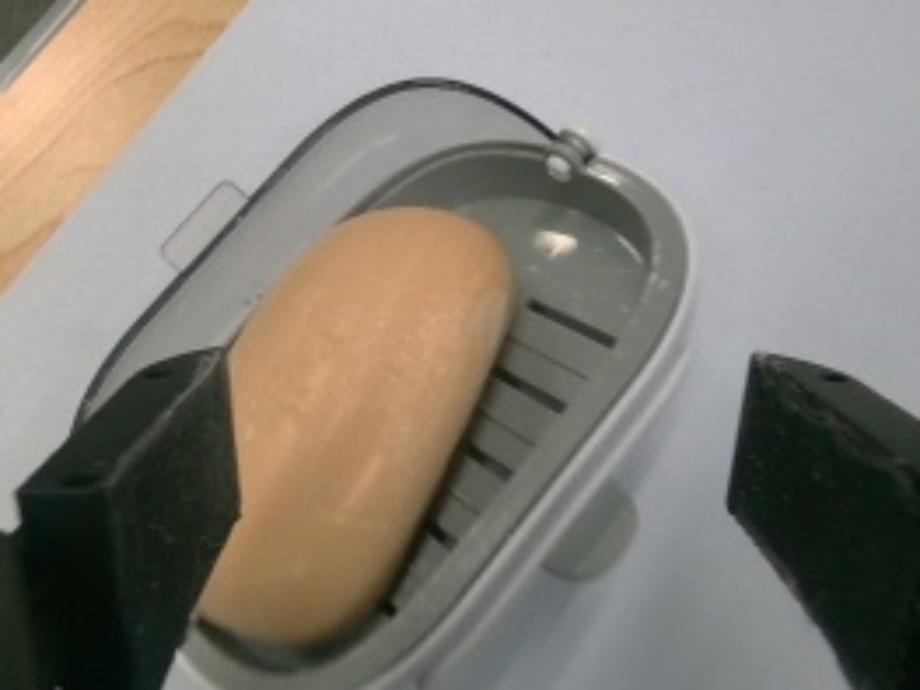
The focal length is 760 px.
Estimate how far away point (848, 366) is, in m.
0.20
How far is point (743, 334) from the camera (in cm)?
19.9
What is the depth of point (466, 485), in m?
0.16
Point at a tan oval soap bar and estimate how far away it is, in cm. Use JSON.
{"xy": [372, 334], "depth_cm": 15.4}
